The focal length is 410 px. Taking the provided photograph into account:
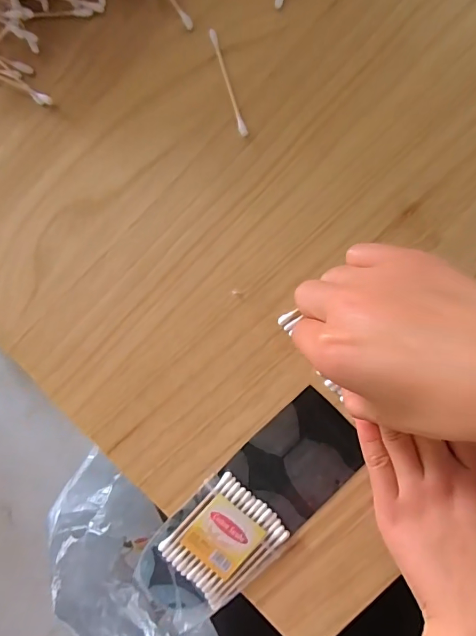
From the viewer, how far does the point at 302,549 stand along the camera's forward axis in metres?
0.266

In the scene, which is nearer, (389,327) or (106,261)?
(389,327)

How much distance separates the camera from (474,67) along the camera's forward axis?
0.827 ft

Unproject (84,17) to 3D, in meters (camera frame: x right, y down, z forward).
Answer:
(-0.102, -0.198, 0.272)

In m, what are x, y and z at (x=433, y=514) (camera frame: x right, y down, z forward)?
(0.109, 0.109, 0.229)

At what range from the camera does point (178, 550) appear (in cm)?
27.2

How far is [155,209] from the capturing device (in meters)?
0.272

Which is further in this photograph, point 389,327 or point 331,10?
point 331,10

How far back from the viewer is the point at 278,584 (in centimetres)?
27.0

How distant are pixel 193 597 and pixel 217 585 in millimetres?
19

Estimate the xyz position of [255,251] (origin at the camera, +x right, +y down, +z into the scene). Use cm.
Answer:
(1.2, -4.3, 26.9)

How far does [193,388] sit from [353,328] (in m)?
0.126

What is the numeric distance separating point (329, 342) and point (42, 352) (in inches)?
7.79

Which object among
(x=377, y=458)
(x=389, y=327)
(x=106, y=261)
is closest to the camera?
(x=389, y=327)

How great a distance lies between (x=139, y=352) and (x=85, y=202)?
10.7 cm

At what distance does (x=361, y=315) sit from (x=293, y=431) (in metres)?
0.112

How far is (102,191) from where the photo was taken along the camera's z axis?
0.275 meters

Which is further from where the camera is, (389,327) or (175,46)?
(175,46)

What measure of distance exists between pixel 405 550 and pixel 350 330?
13.9 centimetres

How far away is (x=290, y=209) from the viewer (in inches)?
10.49

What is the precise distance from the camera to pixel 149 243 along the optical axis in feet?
0.896

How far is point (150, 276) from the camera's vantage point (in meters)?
0.273

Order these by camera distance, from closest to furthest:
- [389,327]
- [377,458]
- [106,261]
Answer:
[389,327]
[377,458]
[106,261]
